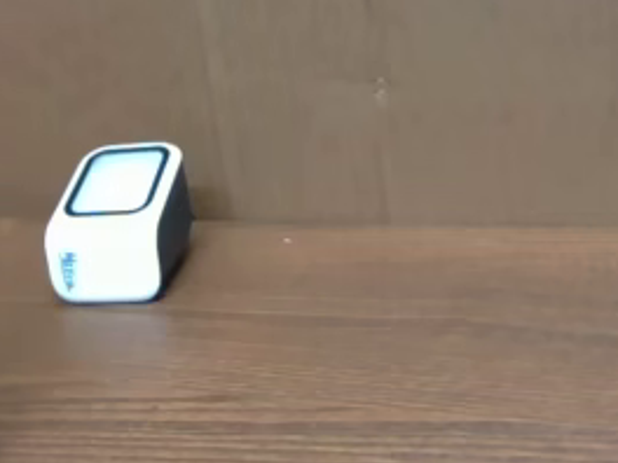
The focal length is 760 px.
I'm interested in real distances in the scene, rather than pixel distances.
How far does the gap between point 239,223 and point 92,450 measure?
0.317 m

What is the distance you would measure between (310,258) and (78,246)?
179mm

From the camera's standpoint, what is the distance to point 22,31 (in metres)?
0.711

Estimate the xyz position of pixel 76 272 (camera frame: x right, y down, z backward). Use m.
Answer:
(-0.174, 0.031, -0.568)

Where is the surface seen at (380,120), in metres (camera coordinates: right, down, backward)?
(0.059, -0.091, -0.625)

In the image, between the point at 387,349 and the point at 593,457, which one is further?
the point at 387,349

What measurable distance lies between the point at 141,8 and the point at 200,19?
0.184ft

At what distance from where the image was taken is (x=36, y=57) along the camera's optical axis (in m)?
0.717

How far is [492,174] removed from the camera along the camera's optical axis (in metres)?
0.612

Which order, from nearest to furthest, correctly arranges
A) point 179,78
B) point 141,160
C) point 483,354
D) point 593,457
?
point 593,457 < point 483,354 < point 141,160 < point 179,78

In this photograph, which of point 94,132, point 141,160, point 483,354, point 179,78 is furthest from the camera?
point 94,132

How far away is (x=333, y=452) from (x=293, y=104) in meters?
0.340

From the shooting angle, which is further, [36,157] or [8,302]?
[36,157]

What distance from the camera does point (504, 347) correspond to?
0.460m

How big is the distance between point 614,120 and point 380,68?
7.15 inches

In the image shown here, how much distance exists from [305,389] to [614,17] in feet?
1.113

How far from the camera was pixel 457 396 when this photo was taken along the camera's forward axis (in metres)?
0.420

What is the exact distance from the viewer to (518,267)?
551mm

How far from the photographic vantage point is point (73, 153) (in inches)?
29.40

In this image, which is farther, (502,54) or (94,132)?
(94,132)

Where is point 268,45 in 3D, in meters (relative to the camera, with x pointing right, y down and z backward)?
(-0.034, -0.154, -0.633)

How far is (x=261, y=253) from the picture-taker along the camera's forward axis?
0.632m

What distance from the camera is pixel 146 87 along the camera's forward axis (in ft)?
2.256
